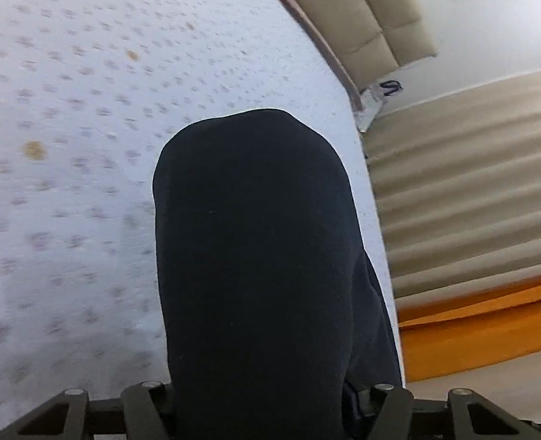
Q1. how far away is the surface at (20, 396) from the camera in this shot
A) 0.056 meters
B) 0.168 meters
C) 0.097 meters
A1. B)

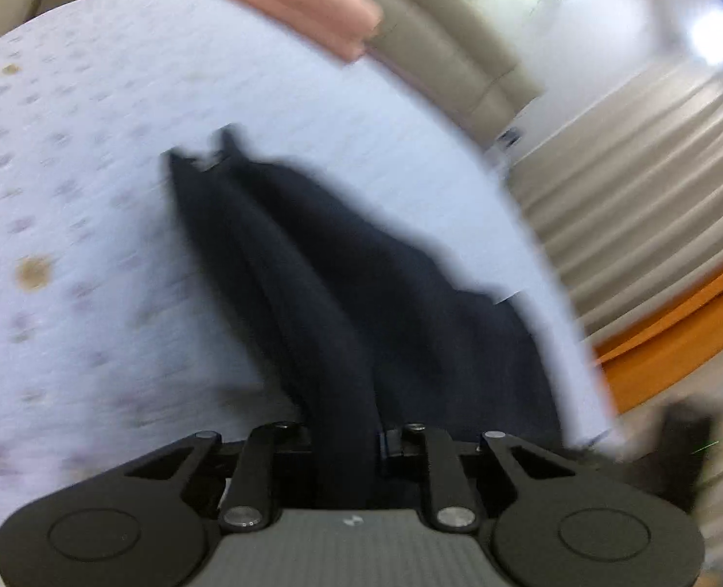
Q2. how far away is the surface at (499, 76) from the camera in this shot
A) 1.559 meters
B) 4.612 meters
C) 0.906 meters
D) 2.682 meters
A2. A)

